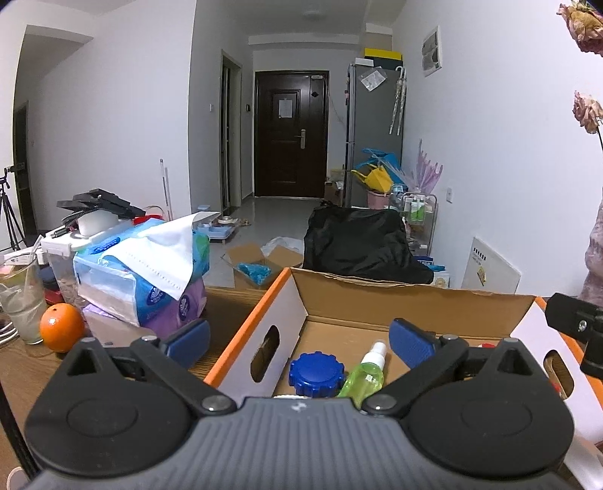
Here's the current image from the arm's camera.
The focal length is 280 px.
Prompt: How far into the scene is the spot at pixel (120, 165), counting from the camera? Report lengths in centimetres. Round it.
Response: Estimated at 232 cm.

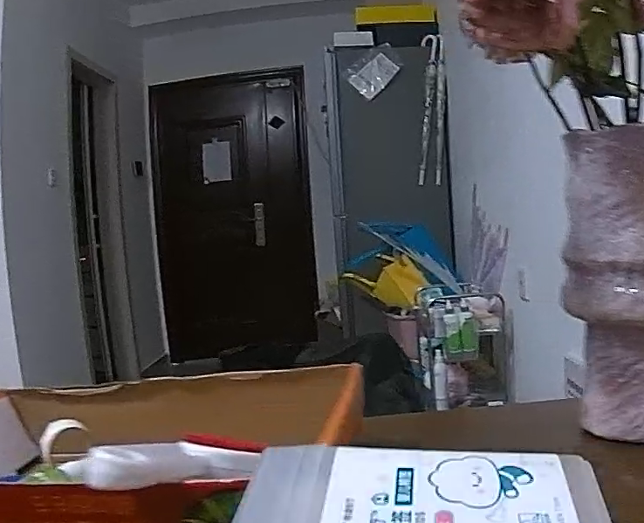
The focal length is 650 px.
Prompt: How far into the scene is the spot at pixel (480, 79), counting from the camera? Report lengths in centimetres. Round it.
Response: Estimated at 226 cm.

